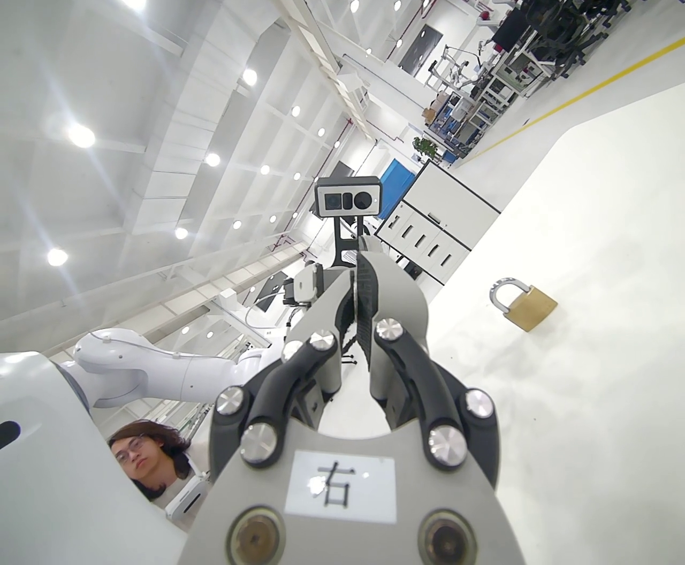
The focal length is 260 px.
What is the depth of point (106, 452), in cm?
31.7
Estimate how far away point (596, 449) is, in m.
0.149
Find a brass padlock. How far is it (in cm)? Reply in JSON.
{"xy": [531, 306], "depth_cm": 26.1}
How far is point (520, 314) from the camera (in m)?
0.268
